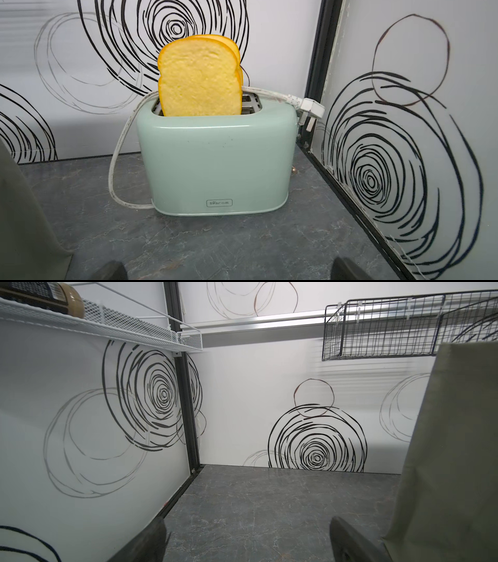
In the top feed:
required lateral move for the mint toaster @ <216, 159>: left
